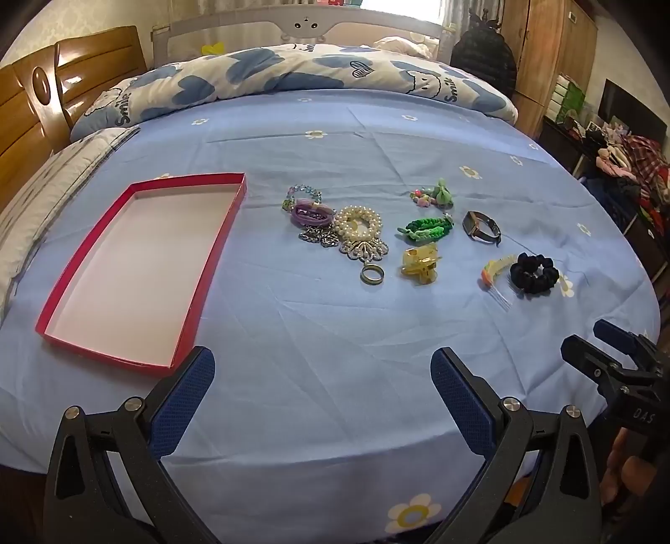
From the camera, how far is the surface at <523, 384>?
16.9 centimeters
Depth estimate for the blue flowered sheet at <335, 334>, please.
20.9 centimeters
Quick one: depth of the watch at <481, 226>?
32.6 centimeters
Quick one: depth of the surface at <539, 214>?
37.3 centimeters
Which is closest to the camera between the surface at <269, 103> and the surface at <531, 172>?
the surface at <531, 172>
